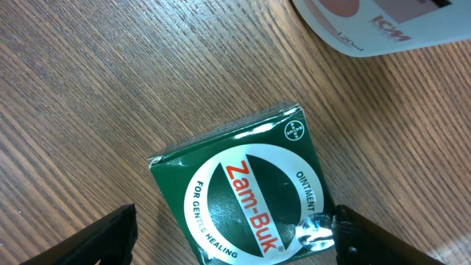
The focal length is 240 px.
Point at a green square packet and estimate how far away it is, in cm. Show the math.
Pixel: (239, 177)
Endpoints: (179, 224), (320, 170)
Span in pixels = √((320 - 179)² + (224 - 170)²) = 151 px
Real span ≈ 6.1 cm
Distance from the camera = focal length × real span / span in pixels = 240 × 6.1 / 151 = 9.7 cm
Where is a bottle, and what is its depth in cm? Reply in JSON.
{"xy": [369, 28], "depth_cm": 7.0}
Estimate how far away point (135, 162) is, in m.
0.120
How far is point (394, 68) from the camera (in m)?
0.110
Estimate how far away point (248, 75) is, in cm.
11.2
